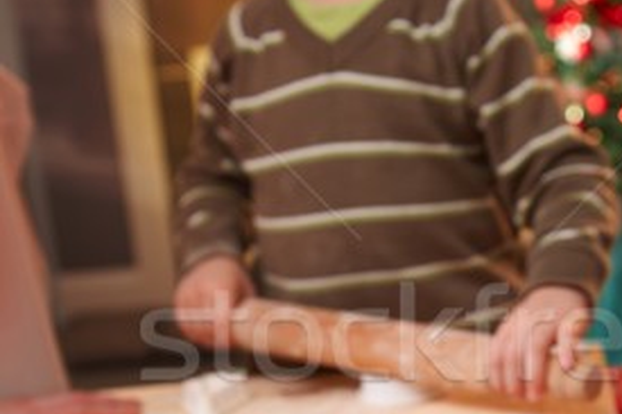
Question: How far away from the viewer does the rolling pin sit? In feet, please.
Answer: Around 5.2 feet.

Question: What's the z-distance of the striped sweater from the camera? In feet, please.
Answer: That's 5.4 feet.

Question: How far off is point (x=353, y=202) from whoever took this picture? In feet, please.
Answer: It's 5.4 feet away.

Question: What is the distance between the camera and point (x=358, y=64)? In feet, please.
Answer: Somewhere near 5.4 feet.

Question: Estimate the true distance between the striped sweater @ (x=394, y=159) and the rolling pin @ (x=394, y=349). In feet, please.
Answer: Straight line: 0.5 feet.

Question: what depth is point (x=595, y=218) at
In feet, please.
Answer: 5.3 feet from the camera.

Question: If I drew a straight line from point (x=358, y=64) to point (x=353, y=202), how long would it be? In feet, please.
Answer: It's about 0.4 feet.

